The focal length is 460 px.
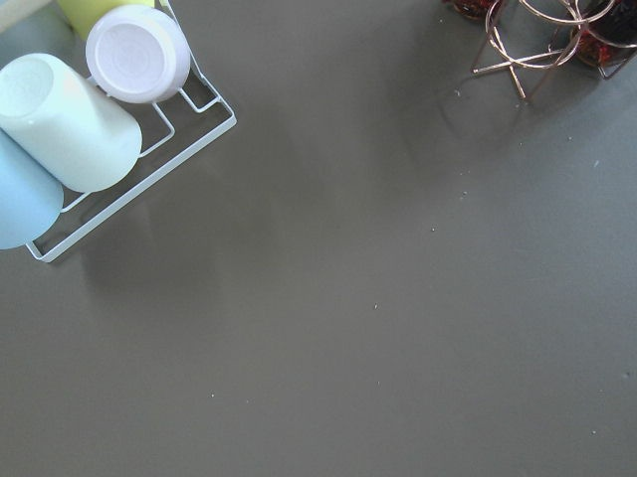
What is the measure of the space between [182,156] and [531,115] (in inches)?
13.60

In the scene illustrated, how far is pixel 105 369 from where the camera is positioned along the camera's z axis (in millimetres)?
406

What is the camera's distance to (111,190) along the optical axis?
44.6cm

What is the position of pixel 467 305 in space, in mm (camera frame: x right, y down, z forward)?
(132, 58, 413)

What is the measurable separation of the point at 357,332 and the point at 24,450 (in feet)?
0.990

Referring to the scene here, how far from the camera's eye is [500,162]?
0.447 meters

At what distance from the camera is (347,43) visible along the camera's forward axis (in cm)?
48.2

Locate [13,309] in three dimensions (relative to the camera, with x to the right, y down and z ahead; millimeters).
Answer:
(-279, 62, 421)

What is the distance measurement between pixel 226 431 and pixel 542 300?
0.299 m

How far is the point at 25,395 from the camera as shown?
0.402m

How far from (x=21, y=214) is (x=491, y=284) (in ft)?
1.237

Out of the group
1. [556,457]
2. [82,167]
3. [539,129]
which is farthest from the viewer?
[539,129]

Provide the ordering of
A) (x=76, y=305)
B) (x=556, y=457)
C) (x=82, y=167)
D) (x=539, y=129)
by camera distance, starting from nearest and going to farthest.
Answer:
1. (x=82, y=167)
2. (x=556, y=457)
3. (x=76, y=305)
4. (x=539, y=129)

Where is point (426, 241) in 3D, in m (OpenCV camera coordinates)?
(0.099, 0.001, 0.429)

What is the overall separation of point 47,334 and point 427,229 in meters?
0.358

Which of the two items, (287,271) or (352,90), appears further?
(352,90)

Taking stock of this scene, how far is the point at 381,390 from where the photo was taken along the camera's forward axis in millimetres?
397

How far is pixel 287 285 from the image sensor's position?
421mm

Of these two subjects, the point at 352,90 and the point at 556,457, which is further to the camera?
the point at 352,90

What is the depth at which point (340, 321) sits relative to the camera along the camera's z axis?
412 mm

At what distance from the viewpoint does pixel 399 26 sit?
1.593ft

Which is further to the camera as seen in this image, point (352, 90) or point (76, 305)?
point (352, 90)

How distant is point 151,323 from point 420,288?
0.243m
